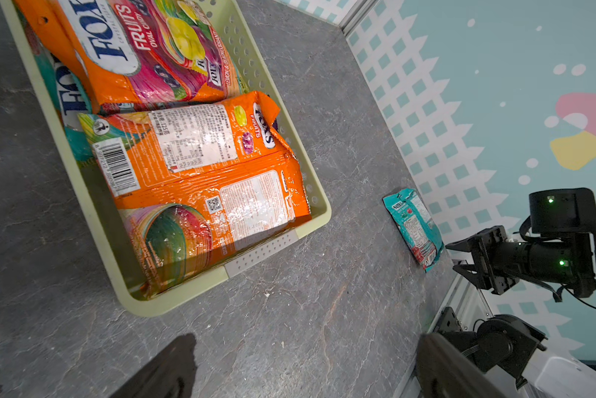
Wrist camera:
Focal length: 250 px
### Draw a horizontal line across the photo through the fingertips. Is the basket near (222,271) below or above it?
In the photo, the basket near (222,271) is above the fingertips.

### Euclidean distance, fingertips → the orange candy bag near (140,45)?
It measures 0.258 metres.

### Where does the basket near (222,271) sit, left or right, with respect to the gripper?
Left.

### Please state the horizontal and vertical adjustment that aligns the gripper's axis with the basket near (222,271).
You'd move 0.062 metres to the left and 0.037 metres down.

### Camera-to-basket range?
It's roughly 0.190 metres from the lens.

